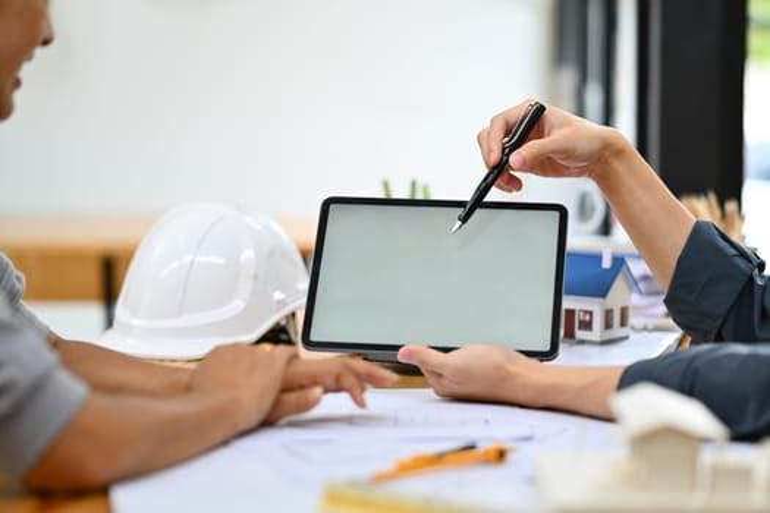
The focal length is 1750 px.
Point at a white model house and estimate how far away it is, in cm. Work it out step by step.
Pixel: (663, 437)
Edge pixels: (643, 383), (687, 491)
Size in pixels = sqrt((687 - 643)**2 + (491 - 383)**2) = 117 px
Physical size ~ 7.6 cm
Depth = focal length * physical size / size in pixels = 1750 * 7.6 / 117 = 113.7 cm
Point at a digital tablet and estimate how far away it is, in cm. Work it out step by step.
Pixel: (434, 276)
Edge pixels: (311, 282), (561, 273)
Size in pixels = sqrt((561 - 311)**2 + (282 - 273)**2) = 250 px
Physical size ~ 24.6 cm
Depth = focal length * physical size / size in pixels = 1750 * 24.6 / 250 = 172.2 cm
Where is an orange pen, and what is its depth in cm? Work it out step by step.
Pixel: (443, 460)
Edge pixels: (371, 477), (509, 449)
Size in pixels = sqrt((509 - 371)**2 + (477 - 449)**2) = 141 px
Physical size ~ 10.4 cm
Depth = focal length * physical size / size in pixels = 1750 * 10.4 / 141 = 129.1 cm
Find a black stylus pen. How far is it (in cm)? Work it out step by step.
Pixel: (502, 164)
Edge pixels: (453, 232), (540, 103)
Size in pixels = sqrt((540 - 453)**2 + (232 - 103)**2) = 156 px
Physical size ~ 15.3 cm
Depth = focal length * physical size / size in pixels = 1750 * 15.3 / 156 = 171.6 cm
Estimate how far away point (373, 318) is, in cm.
171.1
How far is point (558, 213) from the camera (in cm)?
173.5
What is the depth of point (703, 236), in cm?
166.2
